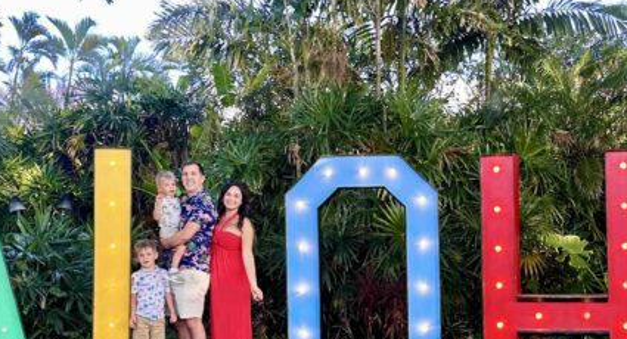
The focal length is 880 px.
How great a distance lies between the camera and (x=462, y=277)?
25.4 feet

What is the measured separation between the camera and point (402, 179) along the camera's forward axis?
6370 mm

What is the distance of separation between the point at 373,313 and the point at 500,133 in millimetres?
2100

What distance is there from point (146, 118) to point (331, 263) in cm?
359

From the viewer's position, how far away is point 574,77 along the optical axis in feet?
30.7

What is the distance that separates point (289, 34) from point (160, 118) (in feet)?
6.76

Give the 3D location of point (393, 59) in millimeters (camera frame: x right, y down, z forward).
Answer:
(933, -1282, 10327)

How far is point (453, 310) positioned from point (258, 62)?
12.1ft

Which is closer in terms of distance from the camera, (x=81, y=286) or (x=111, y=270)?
(x=111, y=270)

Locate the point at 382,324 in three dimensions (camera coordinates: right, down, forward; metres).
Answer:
(0.63, 1.42, 7.96)

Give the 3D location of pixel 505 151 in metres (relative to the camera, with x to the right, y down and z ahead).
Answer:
(1.79, -0.17, 8.15)

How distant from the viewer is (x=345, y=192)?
7.77m

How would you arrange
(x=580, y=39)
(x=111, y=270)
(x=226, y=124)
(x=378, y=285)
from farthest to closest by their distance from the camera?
(x=580, y=39) > (x=226, y=124) > (x=378, y=285) > (x=111, y=270)

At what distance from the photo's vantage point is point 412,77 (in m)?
10.6

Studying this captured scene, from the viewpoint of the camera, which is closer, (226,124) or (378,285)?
(378,285)

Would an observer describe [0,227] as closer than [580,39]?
Yes

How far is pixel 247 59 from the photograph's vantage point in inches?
391

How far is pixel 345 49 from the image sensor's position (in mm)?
9625

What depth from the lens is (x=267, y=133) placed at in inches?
321

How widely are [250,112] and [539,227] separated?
11.0 feet

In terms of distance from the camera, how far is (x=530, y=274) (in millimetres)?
7939

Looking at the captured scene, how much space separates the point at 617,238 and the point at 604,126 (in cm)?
289

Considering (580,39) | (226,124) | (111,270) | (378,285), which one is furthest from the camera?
(580,39)
